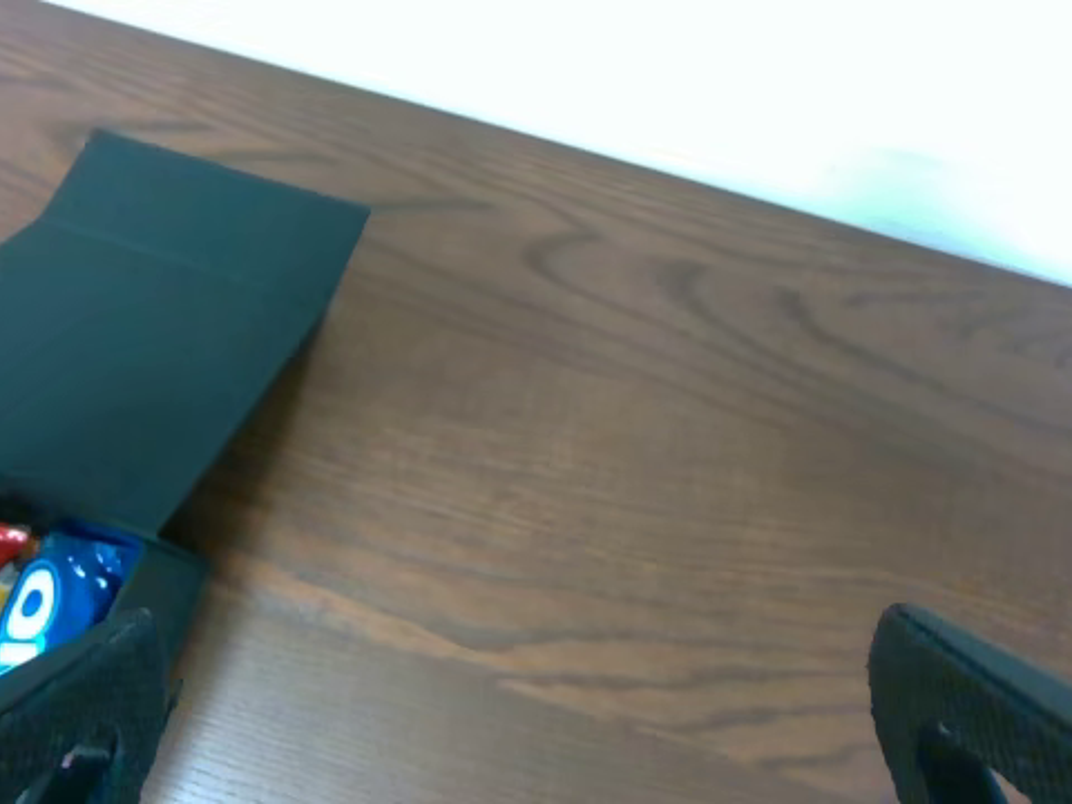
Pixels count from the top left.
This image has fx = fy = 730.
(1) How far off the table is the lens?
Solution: 415 mm
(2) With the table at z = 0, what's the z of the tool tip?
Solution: 315 mm
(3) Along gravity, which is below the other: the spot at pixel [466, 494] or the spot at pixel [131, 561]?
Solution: the spot at pixel [466, 494]
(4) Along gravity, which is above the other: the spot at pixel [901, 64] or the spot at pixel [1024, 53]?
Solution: the spot at pixel [1024, 53]
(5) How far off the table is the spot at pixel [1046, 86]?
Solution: 118 mm
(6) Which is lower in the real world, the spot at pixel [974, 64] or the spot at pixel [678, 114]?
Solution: the spot at pixel [678, 114]
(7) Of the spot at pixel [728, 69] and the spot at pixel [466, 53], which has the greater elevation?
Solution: the spot at pixel [728, 69]
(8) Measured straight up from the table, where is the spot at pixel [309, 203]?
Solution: 0 mm
